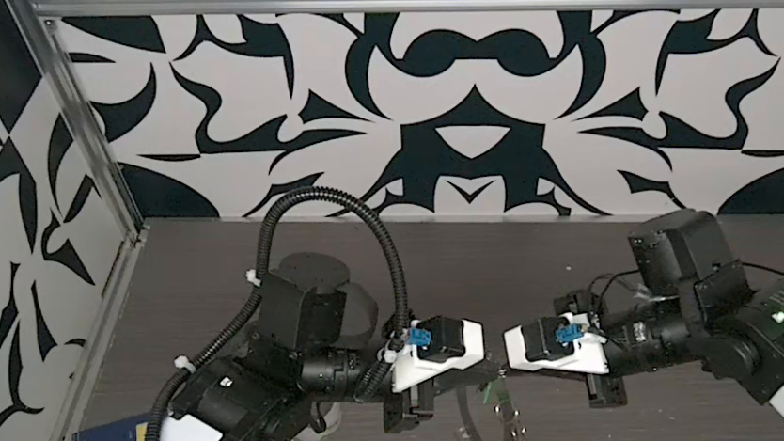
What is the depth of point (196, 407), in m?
0.523
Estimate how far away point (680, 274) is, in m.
0.553
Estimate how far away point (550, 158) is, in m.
1.187
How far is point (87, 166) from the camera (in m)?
1.146
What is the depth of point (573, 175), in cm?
121.4
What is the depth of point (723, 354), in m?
0.506
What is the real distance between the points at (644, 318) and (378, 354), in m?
0.225
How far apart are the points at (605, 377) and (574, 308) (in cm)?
6.4
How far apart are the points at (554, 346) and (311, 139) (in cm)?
72.7
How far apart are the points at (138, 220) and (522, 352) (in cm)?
94.5
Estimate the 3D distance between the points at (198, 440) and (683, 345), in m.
0.377
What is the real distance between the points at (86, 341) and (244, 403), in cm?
74.1
